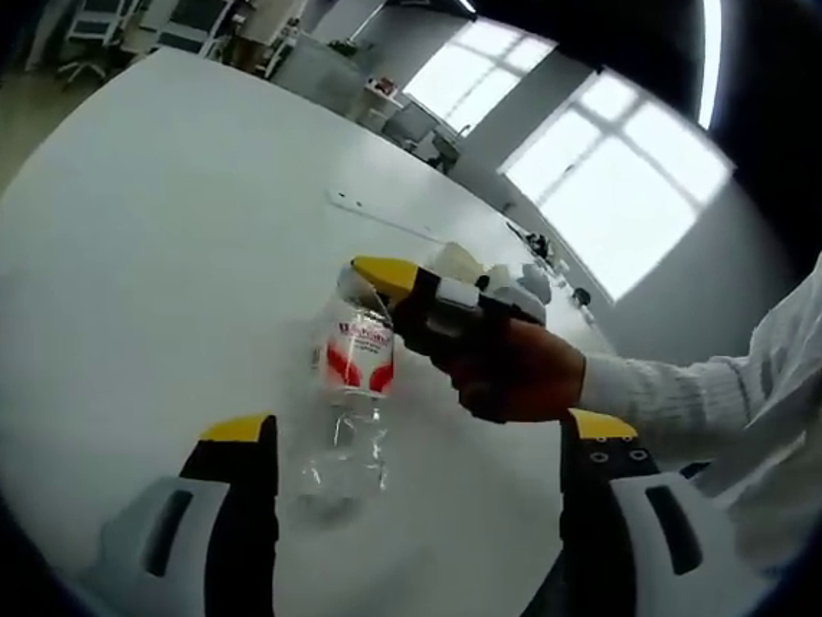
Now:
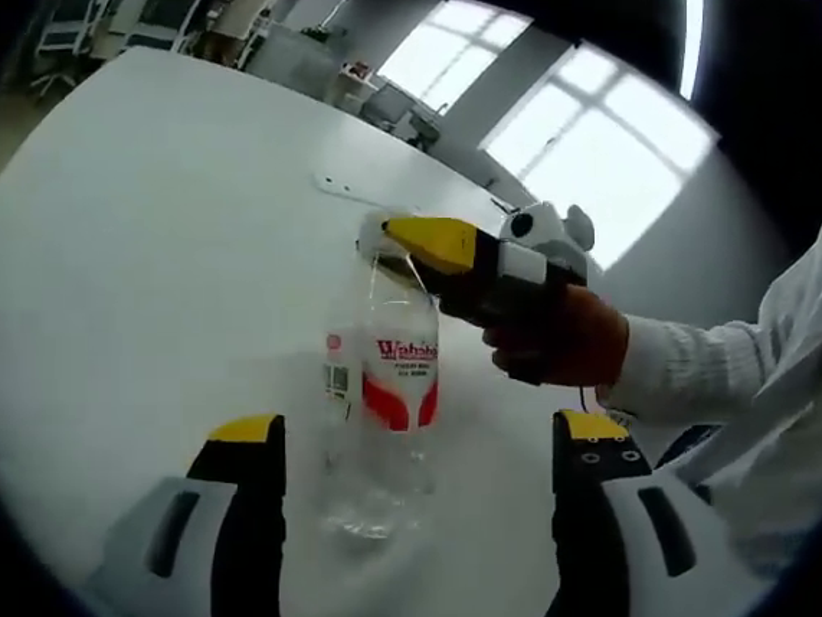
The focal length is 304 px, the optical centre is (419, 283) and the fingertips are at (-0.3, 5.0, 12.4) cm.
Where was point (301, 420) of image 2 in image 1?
[290, 416]
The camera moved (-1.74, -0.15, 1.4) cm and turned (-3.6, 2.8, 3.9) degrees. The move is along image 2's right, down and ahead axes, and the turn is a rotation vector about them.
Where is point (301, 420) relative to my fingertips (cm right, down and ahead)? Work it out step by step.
Same point in image 1: (290, 416)
Lens distortion: too large to triangulate
Depth ≈ 17.2 cm
Right of the camera ≈ -7.6 cm
Down from the camera ≈ 8.8 cm
From the fingertips = (right, down, depth) - fingertips = (-7.6, 8.8, 17.2) - (-0.3, 5.0, 12.4) = (-7.3, 3.8, 4.8) cm
Would the fingertips close on that exact spot? no
